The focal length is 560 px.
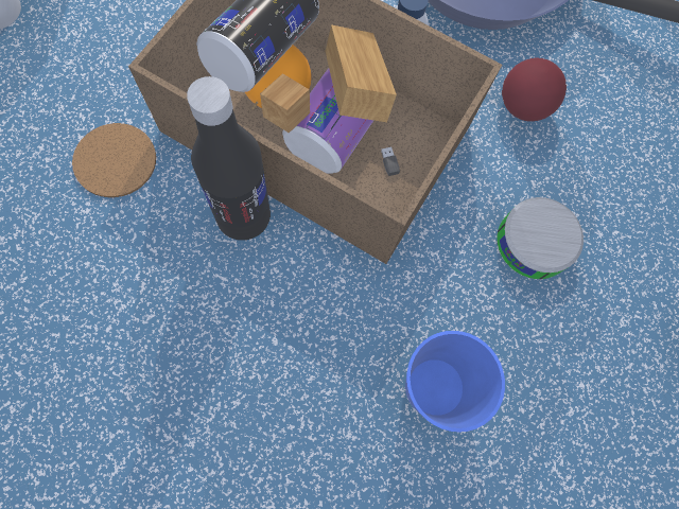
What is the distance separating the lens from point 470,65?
571 millimetres

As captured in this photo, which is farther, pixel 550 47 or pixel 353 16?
pixel 550 47

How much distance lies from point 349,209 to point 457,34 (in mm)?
323

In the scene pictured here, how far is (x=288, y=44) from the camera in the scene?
1.814ft

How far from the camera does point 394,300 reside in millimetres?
601

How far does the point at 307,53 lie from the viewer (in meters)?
0.69

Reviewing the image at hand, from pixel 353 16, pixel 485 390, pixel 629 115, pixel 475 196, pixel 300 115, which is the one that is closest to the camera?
pixel 485 390

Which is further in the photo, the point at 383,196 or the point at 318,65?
the point at 318,65

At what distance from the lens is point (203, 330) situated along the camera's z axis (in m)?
0.58

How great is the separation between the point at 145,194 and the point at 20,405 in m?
0.24

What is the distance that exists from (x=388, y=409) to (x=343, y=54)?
349 millimetres

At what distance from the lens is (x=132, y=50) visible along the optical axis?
0.68 metres

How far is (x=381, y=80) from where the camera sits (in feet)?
1.68

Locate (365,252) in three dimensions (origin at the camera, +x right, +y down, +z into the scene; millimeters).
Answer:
(28, -2, 615)

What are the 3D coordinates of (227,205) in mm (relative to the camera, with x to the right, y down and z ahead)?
(-103, -45, 517)

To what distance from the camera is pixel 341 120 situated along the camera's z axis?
580 mm

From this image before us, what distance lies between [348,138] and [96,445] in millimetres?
393
